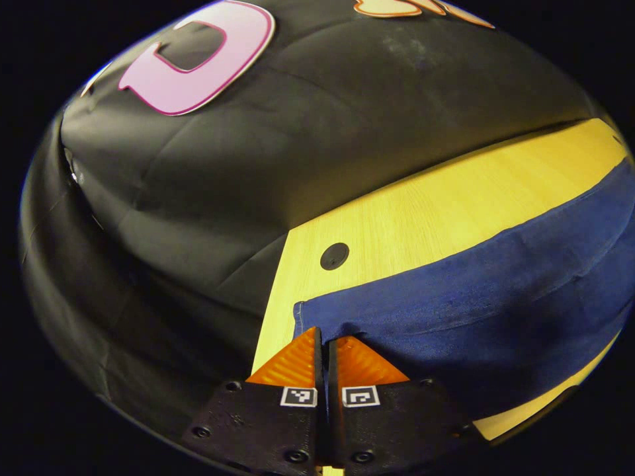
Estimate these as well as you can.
1. What's the range from the camera to the surface at <147, 255> (cm)?
46 cm.
2. Which is further off, the surface at <208, 278> or the surface at <458, 100>?
The surface at <208, 278>.
3. For the surface at <165, 291> and the surface at <223, 320>, which is farther from the camera?
The surface at <223, 320>.
4. the depth at the surface at <226, 262> (cm)?
53 cm.
